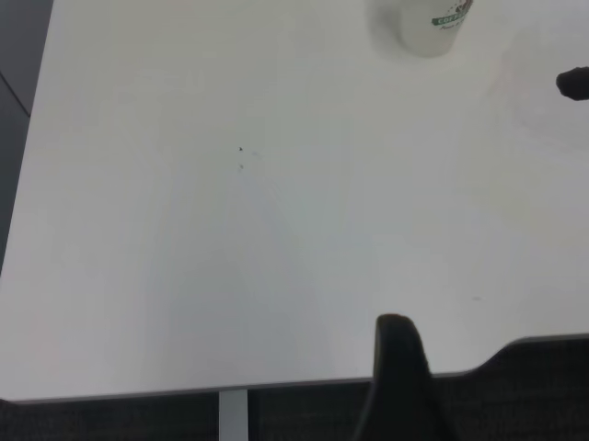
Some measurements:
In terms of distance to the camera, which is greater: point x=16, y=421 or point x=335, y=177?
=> Point x=16, y=421.
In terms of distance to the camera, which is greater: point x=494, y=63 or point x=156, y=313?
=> Point x=494, y=63.
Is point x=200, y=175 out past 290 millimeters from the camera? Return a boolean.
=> True
